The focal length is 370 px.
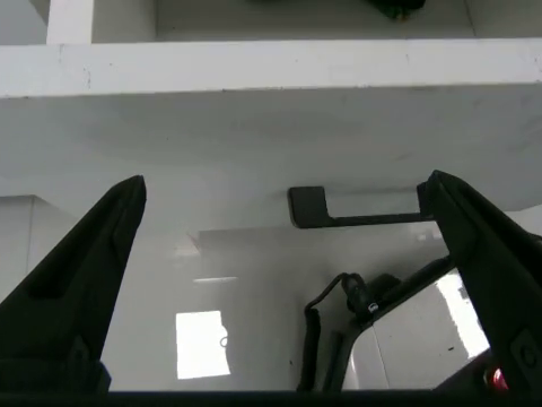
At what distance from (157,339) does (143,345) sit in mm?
22

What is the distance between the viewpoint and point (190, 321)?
573 mm

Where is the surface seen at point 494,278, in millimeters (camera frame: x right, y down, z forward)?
(56, 19, 93)

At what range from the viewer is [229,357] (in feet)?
1.88

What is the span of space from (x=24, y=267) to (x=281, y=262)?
1.340 feet

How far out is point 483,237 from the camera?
97 mm

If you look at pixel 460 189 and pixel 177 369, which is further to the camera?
pixel 177 369

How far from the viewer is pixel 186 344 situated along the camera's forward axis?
0.57 metres

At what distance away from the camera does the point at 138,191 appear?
11.5 centimetres

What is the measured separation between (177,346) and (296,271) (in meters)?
0.22

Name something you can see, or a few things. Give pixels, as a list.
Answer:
- handle [308,208]

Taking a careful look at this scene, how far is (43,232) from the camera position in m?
0.57

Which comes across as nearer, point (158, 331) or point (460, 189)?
point (460, 189)

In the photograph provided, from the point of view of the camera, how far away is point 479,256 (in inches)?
3.88

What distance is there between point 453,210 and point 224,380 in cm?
54.8

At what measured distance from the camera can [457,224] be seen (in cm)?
10.7

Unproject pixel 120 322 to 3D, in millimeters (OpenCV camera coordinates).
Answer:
(-238, 187, 562)
